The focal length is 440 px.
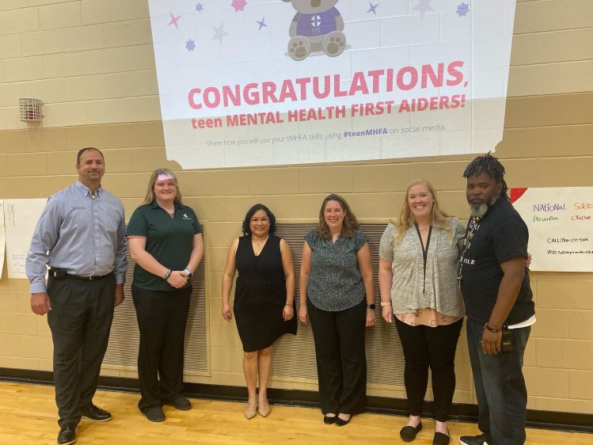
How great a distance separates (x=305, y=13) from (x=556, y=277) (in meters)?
2.34

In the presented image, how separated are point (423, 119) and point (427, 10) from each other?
2.18ft

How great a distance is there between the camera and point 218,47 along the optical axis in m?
3.08

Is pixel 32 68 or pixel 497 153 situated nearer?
pixel 497 153

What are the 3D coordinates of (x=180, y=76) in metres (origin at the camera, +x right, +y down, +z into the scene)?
(-0.83, -1.05, 3.16)

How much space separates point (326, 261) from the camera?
2740mm

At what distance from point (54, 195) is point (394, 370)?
97.3 inches

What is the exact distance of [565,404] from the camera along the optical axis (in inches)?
108

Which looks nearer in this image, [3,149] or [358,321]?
[358,321]

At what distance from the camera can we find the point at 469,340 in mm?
2308

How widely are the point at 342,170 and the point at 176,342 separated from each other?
5.37 feet

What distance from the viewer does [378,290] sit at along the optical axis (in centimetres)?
293

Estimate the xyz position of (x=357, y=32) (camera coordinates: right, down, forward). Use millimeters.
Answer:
(398, -1243, 2860)

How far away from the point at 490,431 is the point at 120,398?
2.52 meters

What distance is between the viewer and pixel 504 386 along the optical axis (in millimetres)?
2083

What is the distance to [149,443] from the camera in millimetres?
2614

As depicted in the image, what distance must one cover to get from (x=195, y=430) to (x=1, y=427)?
4.19 ft

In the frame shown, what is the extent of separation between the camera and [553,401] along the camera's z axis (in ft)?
9.02

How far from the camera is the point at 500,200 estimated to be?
6.79 ft

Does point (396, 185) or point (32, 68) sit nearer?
point (396, 185)

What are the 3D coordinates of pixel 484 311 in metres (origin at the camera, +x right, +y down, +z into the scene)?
(0.90, 0.43, 2.10)
